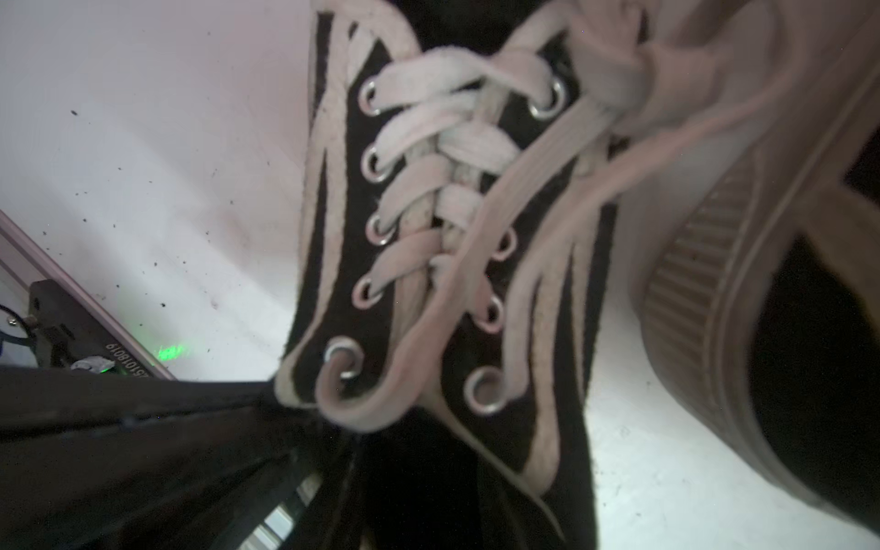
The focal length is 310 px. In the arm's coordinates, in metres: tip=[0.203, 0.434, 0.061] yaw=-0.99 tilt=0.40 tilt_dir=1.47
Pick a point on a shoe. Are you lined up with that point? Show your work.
Shoe: pixel (478, 106)
Spot straight below the gripper: (462, 369)
Error right in the image ≈ 0.012 m
Error up in the image ≈ 0.089 m
Image right, in the arm's axes = (cos(yaw), sin(yaw)) = (cos(-0.99), sin(-0.99)) = (0.549, -0.836)
Image up, in the arm's axes = (-sin(yaw), cos(yaw)) = (0.836, 0.549)
Move = error right * image right + error up * image up = 0.012 * (0.549, -0.836) + 0.089 * (0.836, 0.549) = (0.081, 0.039) m
Target = tip + move = (0.203, 0.434) + (0.081, 0.039) = (0.284, 0.473) m
Distance to move = sqrt(0.081^2 + 0.039^2) = 0.090 m
Lined up (within 0.02 m)? 0.090 >= 0.02, so no
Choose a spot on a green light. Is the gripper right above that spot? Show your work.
Green light: pixel (172, 352)
Spot straight below the gripper: (462, 369)
Error right in the image ≈ -0.201 m
Error up in the image ≈ -0.024 m, after correcting for the viewing angle (in raw pixels, the point is above the landing spot)
Image right, in the arm's axes = (cos(yaw), sin(yaw)) = (cos(-0.99), sin(-0.99)) = (0.549, -0.836)
Image up, in the arm's axes = (-sin(yaw), cos(yaw)) = (0.836, 0.549)
Move = error right * image right + error up * image up = -0.201 * (0.549, -0.836) + (-0.024) * (0.836, 0.549) = (-0.130, 0.155) m
Target = tip + move = (0.203, 0.434) + (-0.130, 0.155) = (0.073, 0.589) m
Distance to move = sqrt((-0.130)^2 + 0.155^2) = 0.202 m
Lined up (within 0.02 m)? 0.202 >= 0.02, so no
